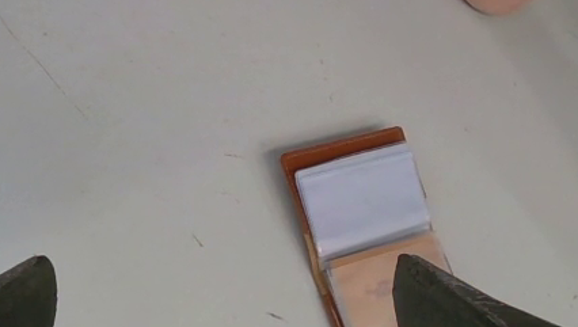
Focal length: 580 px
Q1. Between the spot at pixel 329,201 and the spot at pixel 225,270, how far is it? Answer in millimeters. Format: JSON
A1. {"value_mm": 86}

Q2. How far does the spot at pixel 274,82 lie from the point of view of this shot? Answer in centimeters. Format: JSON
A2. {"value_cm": 44.3}

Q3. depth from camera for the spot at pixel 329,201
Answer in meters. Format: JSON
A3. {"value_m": 0.407}

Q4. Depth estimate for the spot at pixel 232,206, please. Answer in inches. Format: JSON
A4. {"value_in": 15.6}

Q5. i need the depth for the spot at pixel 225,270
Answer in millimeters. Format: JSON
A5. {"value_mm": 378}

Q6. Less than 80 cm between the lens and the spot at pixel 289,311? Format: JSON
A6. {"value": true}

